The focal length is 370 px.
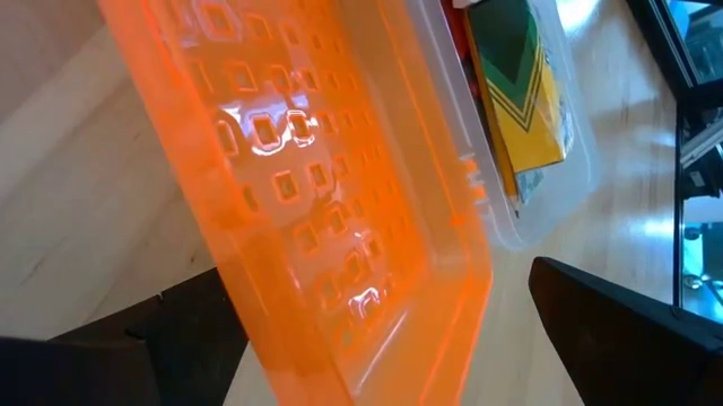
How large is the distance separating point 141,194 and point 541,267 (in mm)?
125

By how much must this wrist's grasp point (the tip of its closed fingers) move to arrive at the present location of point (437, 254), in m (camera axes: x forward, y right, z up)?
(0.076, 0.027, -0.005)

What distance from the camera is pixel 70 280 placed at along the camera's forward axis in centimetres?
10.6

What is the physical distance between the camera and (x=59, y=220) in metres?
0.106

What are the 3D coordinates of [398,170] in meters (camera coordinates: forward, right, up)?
(0.179, 0.016, 0.017)

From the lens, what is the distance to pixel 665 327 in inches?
2.47

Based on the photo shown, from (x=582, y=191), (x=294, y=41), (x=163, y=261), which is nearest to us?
(x=163, y=261)

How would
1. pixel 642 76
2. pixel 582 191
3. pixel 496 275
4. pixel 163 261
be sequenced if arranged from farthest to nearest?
1. pixel 642 76
2. pixel 582 191
3. pixel 496 275
4. pixel 163 261

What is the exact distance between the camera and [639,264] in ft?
1.264

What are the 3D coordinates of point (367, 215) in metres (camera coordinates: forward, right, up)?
(0.159, 0.001, -0.004)

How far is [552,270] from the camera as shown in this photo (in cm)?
9.3

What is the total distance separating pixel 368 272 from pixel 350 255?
12 mm

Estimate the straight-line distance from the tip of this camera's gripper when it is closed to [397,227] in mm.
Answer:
64

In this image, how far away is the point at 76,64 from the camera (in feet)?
0.372

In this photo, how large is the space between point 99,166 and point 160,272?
39mm

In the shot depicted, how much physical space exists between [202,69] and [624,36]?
0.534 metres

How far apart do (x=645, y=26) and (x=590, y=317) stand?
599mm

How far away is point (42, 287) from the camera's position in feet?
0.336

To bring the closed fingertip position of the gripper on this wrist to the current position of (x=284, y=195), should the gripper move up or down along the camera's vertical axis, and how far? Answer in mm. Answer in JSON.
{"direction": "up", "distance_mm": 23}

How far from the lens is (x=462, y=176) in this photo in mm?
172

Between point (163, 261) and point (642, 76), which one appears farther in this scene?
point (642, 76)

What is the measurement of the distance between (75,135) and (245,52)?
0.059 meters

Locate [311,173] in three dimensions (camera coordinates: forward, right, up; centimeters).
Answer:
(13.8, -2.0, 1.3)

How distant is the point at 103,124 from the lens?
0.381 feet

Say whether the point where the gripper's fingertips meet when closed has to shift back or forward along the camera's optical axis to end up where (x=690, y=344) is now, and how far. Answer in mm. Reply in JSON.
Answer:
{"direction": "back", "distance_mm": 51}

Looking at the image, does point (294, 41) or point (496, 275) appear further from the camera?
point (496, 275)

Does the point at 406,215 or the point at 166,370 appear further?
the point at 406,215
